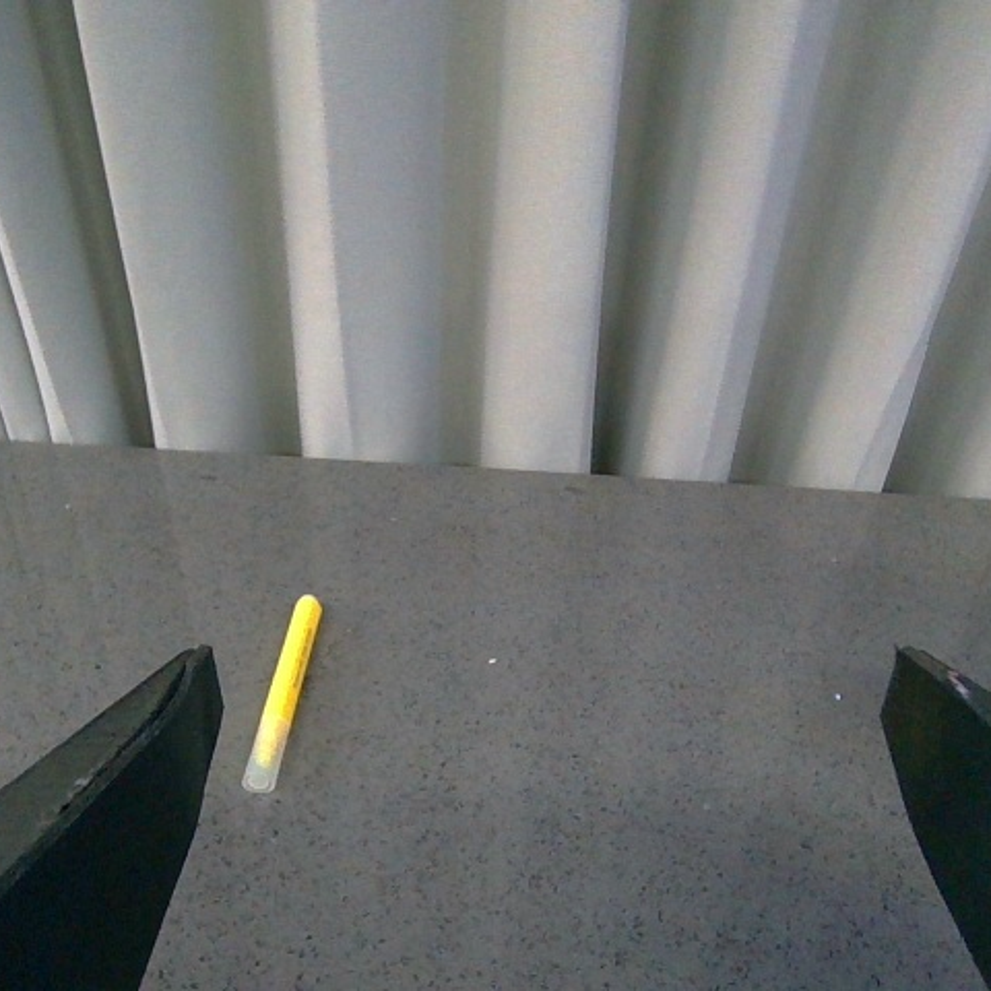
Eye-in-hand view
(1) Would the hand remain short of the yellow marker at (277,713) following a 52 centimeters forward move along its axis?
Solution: no
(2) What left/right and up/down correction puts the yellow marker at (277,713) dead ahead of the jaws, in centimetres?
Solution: 10.5 centimeters left, 23.0 centimeters down
